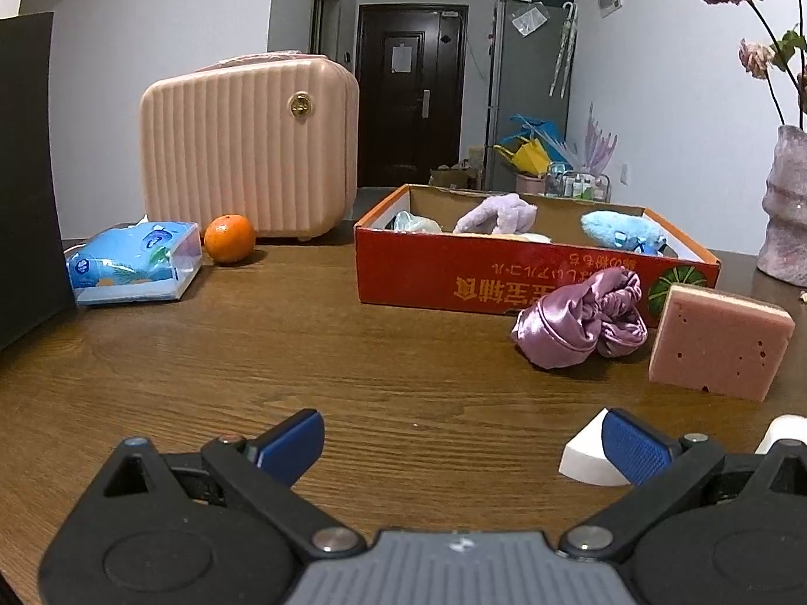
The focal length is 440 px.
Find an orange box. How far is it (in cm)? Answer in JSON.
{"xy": [435, 271], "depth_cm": 36.8}
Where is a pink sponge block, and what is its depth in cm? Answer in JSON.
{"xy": [717, 343], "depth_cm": 27.2}
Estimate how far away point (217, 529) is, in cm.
5.5
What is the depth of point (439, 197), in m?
0.566
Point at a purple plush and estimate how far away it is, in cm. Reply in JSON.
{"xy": [500, 214], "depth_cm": 43.8}
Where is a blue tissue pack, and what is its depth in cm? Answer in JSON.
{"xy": [144, 261], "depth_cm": 33.7}
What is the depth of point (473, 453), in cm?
23.1
